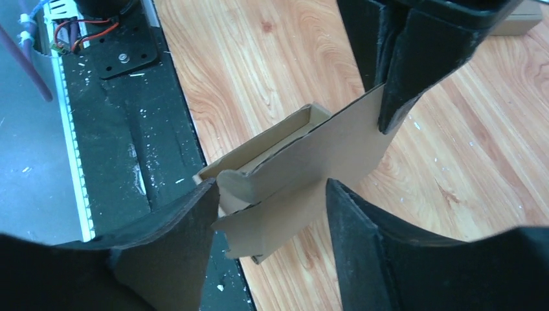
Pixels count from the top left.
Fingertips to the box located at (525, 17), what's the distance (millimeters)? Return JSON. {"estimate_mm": 335}
